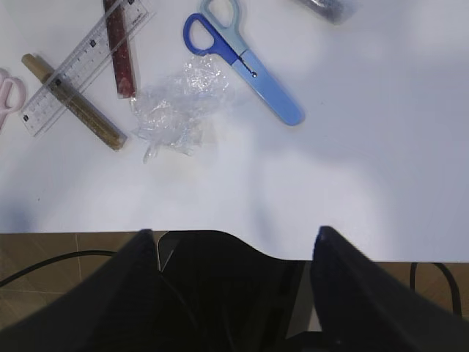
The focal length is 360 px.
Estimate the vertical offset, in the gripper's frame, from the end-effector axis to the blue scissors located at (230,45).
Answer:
3.9 cm up
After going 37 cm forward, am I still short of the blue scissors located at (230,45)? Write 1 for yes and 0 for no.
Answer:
0
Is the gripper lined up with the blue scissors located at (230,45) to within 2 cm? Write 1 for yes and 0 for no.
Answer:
0
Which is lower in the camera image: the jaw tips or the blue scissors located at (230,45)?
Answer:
the jaw tips
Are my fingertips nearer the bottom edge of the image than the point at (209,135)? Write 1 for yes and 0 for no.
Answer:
1
